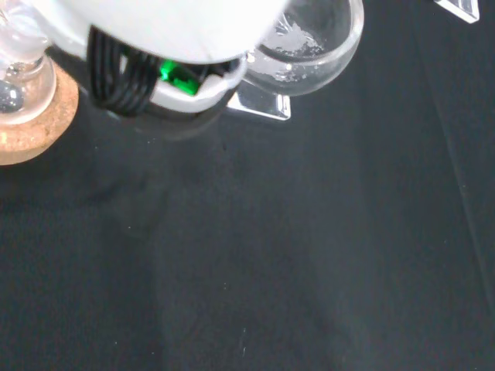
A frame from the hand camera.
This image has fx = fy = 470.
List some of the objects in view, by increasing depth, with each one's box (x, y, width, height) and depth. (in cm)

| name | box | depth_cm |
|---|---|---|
| round cork stand | [0, 63, 79, 102] | 24.6 |
| clear acrylic block | [227, 81, 64, 40] | 38.4 |

